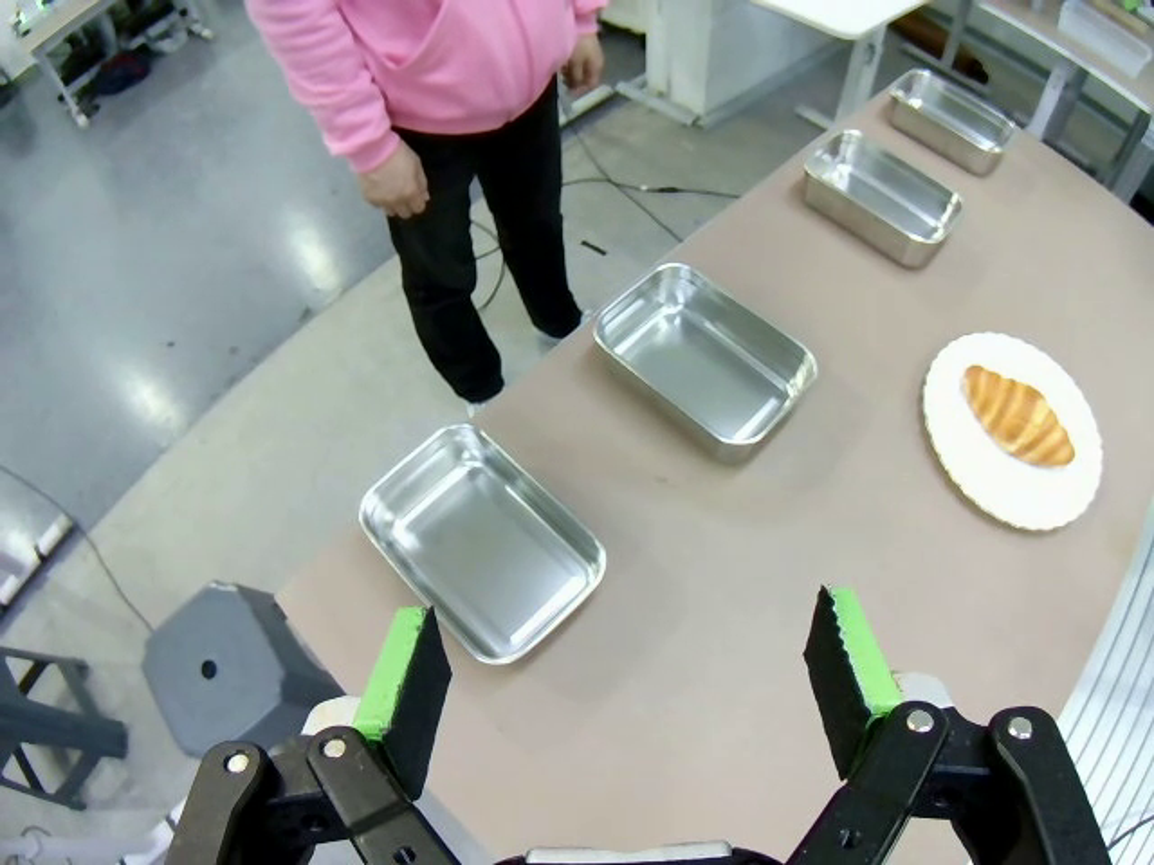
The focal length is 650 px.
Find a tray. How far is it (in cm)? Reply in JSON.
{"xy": [487, 548], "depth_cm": 54.0}
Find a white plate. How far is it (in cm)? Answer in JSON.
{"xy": [1019, 494], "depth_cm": 52.1}
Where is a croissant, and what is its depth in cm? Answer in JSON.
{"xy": [1012, 409], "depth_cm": 54.3}
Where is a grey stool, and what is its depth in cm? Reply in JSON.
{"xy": [229, 674], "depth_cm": 92.8}
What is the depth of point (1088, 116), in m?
2.29
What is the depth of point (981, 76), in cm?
227.7
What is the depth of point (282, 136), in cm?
237.2
